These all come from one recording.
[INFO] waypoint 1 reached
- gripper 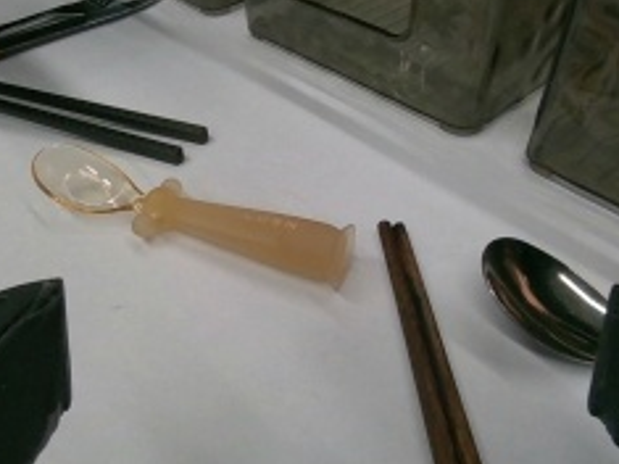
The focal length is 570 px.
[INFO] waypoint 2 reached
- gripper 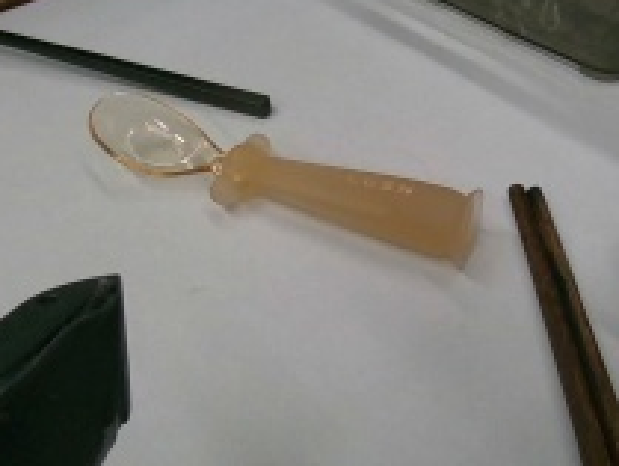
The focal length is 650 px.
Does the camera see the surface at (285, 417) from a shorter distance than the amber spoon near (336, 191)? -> Yes.
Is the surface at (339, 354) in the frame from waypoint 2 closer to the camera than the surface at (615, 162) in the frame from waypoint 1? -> Yes.
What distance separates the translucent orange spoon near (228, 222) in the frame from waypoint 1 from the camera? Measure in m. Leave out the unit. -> 0.198
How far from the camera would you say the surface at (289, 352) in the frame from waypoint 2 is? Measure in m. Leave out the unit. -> 0.160
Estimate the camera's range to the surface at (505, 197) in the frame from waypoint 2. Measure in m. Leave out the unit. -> 0.185
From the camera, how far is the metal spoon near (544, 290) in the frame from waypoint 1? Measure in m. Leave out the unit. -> 0.166
